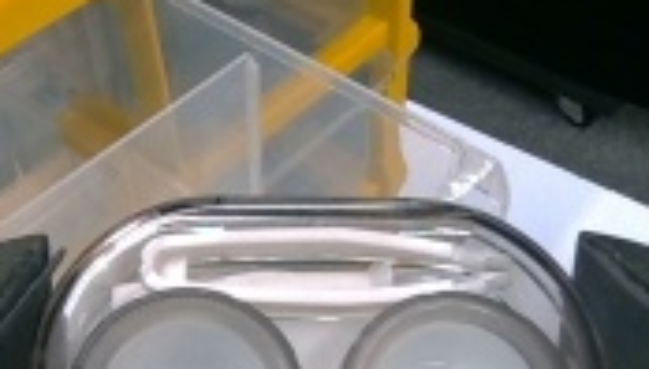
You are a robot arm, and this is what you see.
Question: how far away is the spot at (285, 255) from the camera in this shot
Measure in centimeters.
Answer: Approximately 8.0 cm.

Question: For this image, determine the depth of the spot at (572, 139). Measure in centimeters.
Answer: That's 158.4 cm.

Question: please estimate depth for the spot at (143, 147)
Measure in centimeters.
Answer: The depth is 19.8 cm.

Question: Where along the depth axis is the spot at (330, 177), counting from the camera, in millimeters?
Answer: Its depth is about 230 mm.

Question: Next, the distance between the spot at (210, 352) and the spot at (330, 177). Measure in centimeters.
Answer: Around 15.8 cm, point to point.

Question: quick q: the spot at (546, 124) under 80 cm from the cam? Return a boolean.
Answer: false

